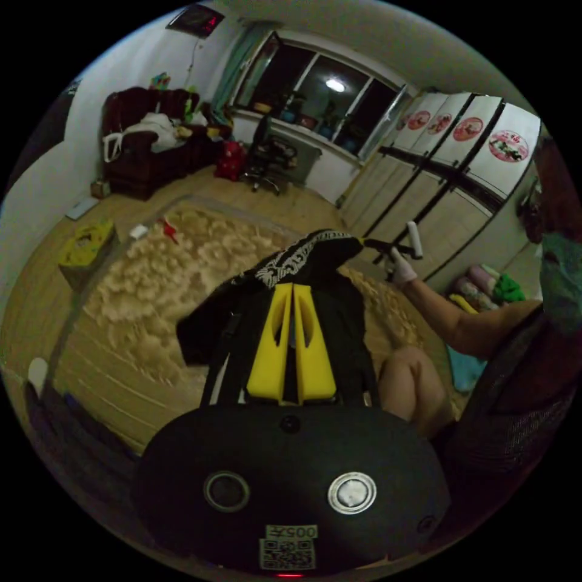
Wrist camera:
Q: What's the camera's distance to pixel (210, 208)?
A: 91.8 centimeters.
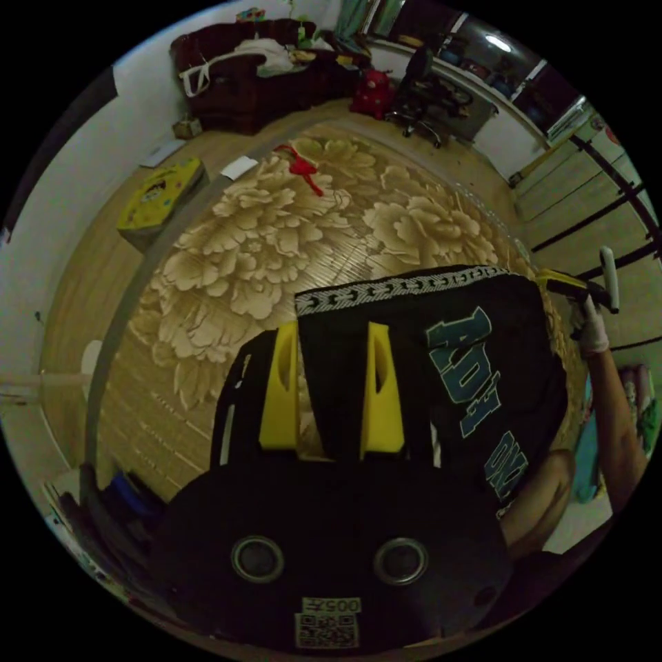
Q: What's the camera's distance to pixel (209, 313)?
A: 26.2 centimeters.
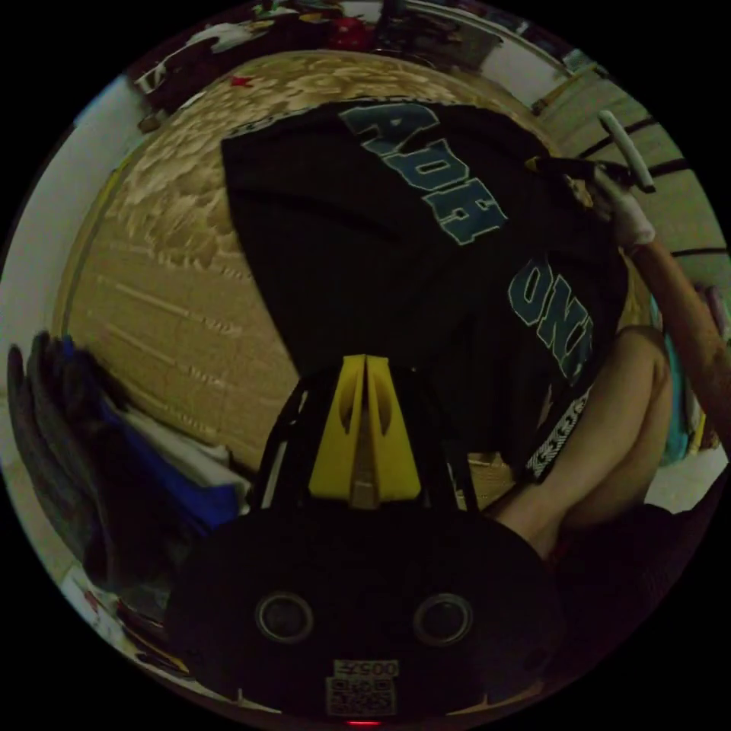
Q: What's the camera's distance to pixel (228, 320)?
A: 26.9 centimeters.
